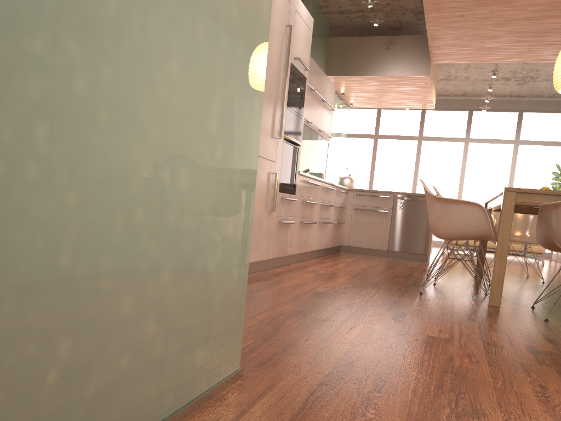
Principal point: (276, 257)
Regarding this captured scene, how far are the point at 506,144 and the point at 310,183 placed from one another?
7.66m

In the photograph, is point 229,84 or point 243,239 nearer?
point 229,84

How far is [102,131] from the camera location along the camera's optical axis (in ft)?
2.63

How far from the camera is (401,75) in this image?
7096 mm

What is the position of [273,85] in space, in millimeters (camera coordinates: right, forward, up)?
(-25, 3730, 1328)

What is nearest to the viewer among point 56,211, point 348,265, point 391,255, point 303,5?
point 56,211

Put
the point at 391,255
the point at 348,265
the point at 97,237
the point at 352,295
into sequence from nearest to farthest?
the point at 97,237
the point at 352,295
the point at 348,265
the point at 391,255

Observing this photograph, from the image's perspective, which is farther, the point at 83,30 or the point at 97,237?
the point at 97,237

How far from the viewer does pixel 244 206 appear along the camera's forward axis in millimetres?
1384

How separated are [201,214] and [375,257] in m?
5.50

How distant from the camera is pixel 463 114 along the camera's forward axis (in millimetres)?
10895

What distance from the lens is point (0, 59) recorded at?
2.01 ft

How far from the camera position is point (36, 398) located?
29.1 inches

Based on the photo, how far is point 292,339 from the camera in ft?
6.55

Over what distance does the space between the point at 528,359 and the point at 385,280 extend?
2.16 m

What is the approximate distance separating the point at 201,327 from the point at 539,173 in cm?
1112

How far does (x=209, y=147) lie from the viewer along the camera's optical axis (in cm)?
115

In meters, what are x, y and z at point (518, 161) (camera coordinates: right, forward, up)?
(5.29, 10.59, 2.09)

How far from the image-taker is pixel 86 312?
0.82 m

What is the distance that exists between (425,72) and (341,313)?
5.60 meters

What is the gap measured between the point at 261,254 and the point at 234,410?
107 inches

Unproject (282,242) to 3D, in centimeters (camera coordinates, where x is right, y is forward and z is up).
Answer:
(5, 438, 14)

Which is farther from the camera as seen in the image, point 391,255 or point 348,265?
point 391,255
